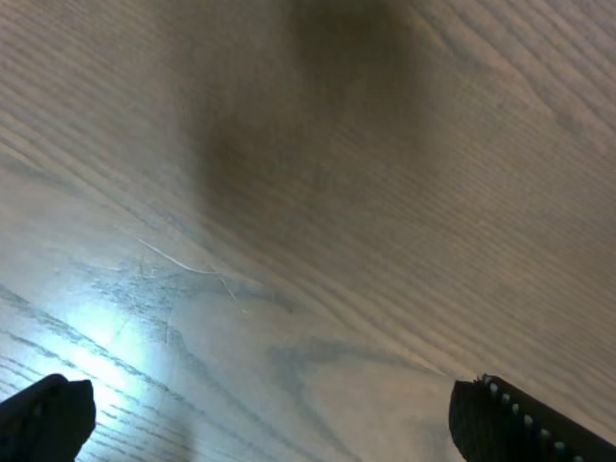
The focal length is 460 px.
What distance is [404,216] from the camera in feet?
0.952

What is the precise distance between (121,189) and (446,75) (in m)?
0.208

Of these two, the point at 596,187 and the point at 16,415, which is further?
the point at 596,187

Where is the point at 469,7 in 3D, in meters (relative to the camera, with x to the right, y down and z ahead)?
(0.100, -0.139, 0.297)

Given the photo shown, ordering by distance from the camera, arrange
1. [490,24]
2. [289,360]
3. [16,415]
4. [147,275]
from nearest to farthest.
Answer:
[16,415]
[147,275]
[289,360]
[490,24]

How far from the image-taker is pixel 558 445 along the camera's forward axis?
2.79 inches

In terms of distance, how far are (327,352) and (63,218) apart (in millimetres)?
170

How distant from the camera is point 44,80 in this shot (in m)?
0.238

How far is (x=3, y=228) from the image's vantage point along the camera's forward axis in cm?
23.4

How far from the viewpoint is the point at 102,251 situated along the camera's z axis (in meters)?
0.247

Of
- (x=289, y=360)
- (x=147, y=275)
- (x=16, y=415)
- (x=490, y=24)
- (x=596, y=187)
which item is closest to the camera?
(x=16, y=415)

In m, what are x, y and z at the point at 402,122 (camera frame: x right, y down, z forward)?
(0.058, -0.066, 0.288)

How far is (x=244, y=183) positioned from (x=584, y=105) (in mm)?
233

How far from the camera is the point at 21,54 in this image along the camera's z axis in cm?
23.5

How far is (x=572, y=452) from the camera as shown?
0.068m

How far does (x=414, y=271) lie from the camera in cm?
29.3

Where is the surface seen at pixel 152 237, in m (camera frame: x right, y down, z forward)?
(-0.088, 0.004, 0.253)

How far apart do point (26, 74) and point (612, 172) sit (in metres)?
0.370

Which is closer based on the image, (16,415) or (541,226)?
(16,415)

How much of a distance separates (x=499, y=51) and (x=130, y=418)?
0.317 metres

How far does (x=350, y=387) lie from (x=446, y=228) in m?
0.116

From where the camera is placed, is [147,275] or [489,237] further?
[489,237]

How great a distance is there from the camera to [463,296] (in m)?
0.302
